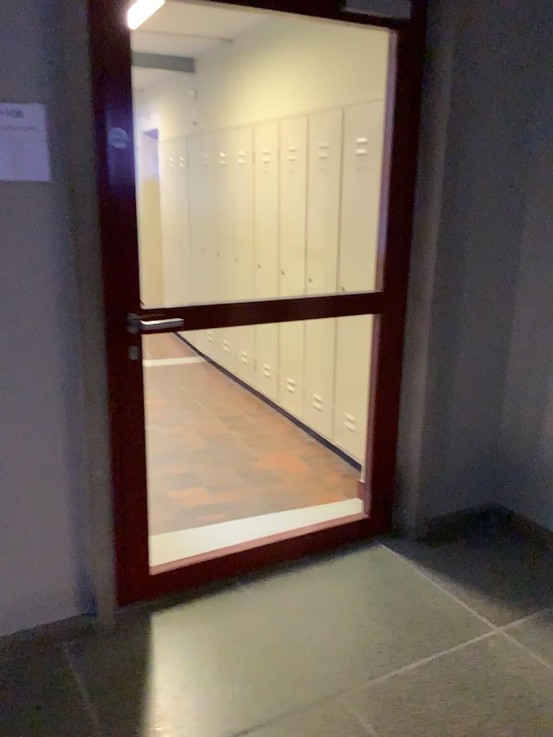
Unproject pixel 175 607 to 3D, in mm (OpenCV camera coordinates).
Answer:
(-368, 867, 2519)

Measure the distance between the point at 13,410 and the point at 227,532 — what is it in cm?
129

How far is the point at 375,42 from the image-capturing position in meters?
3.22

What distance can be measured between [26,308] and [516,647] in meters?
1.92

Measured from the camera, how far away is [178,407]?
191 inches

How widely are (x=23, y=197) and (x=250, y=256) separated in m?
2.94

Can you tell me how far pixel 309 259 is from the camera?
3.99 m

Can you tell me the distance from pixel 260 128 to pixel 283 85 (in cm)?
40

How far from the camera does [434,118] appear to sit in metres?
2.61

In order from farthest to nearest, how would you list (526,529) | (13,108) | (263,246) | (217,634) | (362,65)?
(263,246), (362,65), (526,529), (217,634), (13,108)

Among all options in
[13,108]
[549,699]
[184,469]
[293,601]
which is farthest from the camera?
[184,469]

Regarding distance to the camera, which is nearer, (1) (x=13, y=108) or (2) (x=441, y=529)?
(1) (x=13, y=108)

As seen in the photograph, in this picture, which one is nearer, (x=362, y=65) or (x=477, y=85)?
(x=477, y=85)

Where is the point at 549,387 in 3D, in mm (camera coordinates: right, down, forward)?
(1147, 81, 2926)

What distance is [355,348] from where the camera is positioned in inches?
148

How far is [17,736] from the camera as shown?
76.2 inches

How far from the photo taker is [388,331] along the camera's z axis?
2.83m

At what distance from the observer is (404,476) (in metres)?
3.01

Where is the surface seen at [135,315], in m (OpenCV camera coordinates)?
(-0.47, -0.18, 2.33)

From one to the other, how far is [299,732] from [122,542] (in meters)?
0.90

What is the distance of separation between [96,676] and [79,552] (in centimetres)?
40

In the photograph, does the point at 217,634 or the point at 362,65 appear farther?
the point at 362,65

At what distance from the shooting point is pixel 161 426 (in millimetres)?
4394
